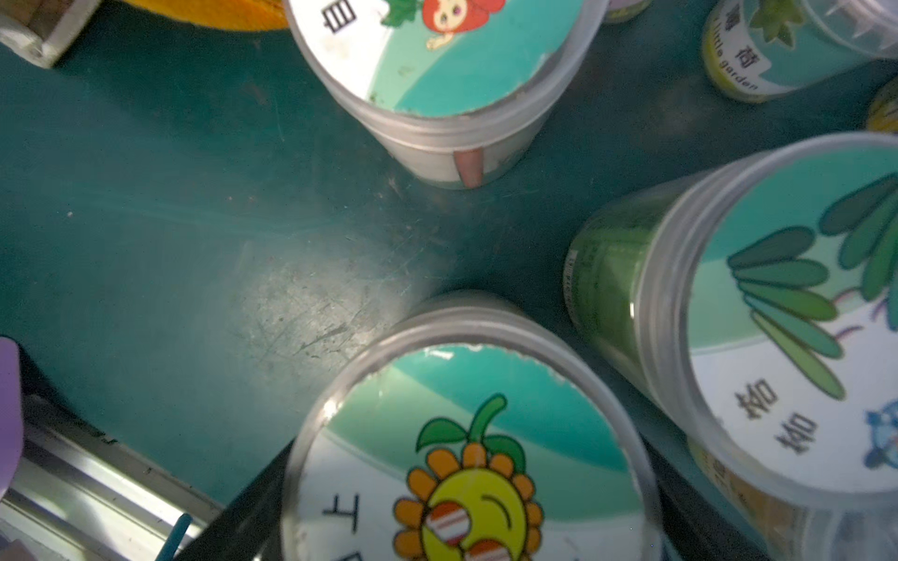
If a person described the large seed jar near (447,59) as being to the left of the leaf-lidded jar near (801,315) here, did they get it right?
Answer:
yes
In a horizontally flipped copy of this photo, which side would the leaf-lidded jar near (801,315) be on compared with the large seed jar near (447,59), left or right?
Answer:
left
